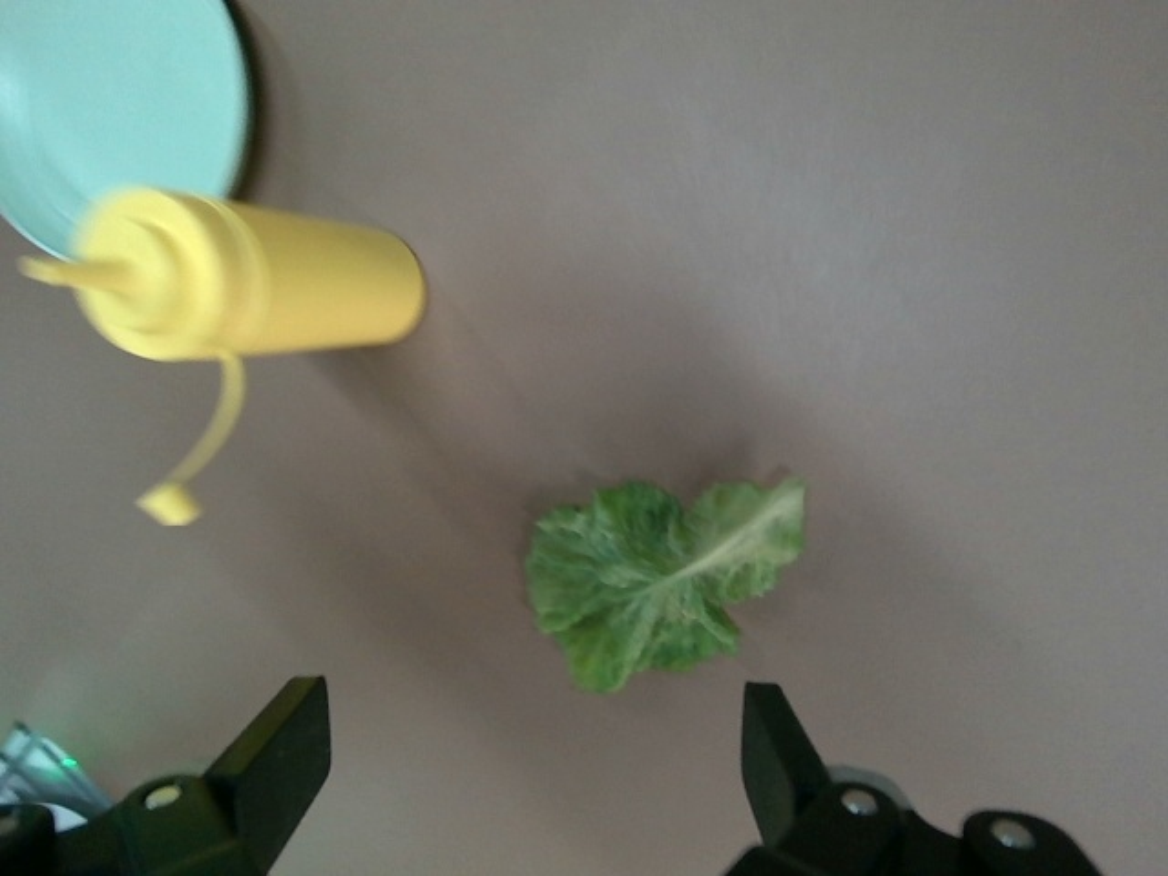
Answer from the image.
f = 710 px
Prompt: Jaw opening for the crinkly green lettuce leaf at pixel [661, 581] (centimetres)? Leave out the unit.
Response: 10.6

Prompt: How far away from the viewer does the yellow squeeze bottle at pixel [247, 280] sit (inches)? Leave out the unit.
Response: 10.3

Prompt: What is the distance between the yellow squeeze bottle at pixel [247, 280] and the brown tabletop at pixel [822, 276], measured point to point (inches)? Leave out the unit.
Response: 10.3

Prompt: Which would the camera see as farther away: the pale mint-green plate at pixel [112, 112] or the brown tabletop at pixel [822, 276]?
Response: pale mint-green plate

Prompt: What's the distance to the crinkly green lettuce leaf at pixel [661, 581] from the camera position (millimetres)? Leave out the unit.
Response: 381

